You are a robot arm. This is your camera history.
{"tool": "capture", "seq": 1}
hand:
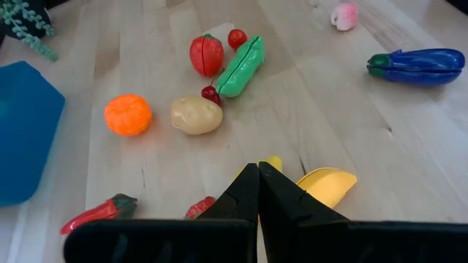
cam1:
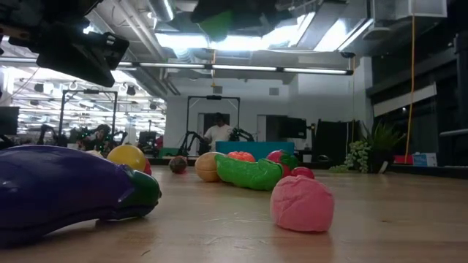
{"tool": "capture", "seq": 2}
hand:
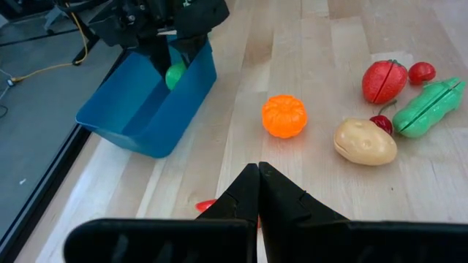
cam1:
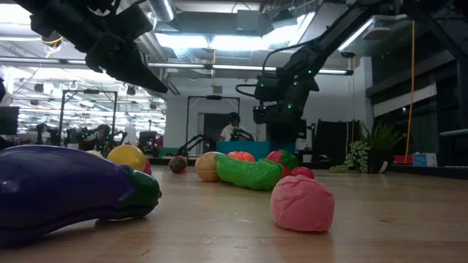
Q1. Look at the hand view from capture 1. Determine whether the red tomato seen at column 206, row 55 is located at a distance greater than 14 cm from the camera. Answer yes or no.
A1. Yes

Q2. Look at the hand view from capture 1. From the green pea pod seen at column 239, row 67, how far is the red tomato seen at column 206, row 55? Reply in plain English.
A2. Roughly 4.8 cm in a straight line.

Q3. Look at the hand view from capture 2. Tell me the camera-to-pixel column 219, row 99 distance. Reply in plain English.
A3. Somewhere near 35.4 cm.

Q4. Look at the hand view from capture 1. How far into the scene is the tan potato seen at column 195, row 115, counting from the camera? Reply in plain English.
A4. The depth is 24.2 cm.

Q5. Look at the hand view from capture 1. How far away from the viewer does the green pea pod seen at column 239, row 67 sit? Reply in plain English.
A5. Looks like 26.3 cm.

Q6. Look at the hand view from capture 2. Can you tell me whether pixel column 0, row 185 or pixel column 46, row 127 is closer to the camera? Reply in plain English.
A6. Should be pixel column 0, row 185.

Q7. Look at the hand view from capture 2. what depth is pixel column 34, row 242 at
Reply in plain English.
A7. Around 29.2 cm.

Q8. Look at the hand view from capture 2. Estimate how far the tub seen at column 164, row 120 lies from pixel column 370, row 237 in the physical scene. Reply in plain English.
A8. I get 27.7 cm.

